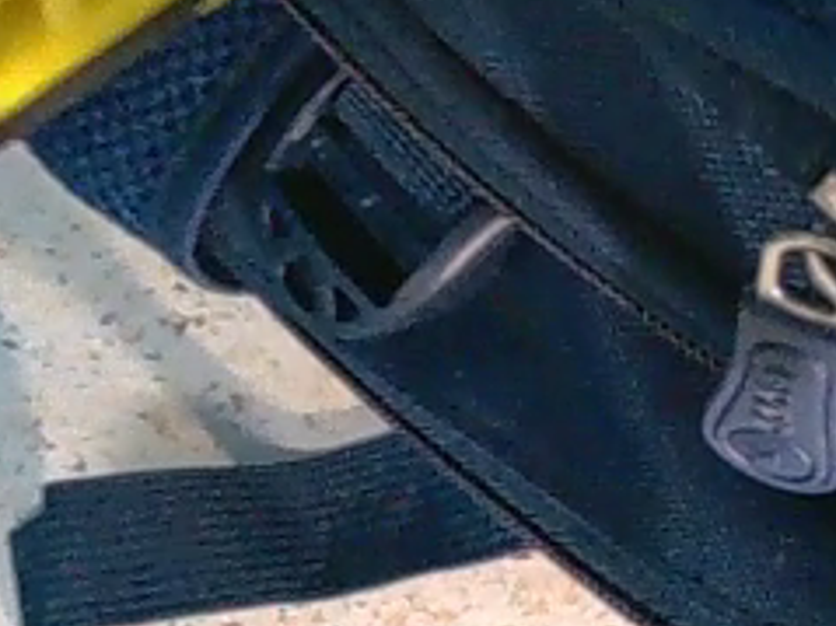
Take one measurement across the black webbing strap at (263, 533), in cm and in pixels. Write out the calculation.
Actual size ≈ 2.4 cm
Edges: (248, 466), (279, 603)
Size in the image = √((279 − 248)² + (603 − 466)²) = 140 px
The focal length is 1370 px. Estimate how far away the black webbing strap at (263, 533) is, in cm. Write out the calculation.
Distance from the camera = focal length × actual size / size in the image = 1370 × 2.4 / 140 = 23.5 cm
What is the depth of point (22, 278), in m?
0.26
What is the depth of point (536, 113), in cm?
12.7
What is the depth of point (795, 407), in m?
0.11
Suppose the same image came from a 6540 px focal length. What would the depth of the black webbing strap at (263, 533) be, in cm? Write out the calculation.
Distance from the camera = focal length × actual size / size in the image = 6540 × 2.4 / 140 = 112.1 cm
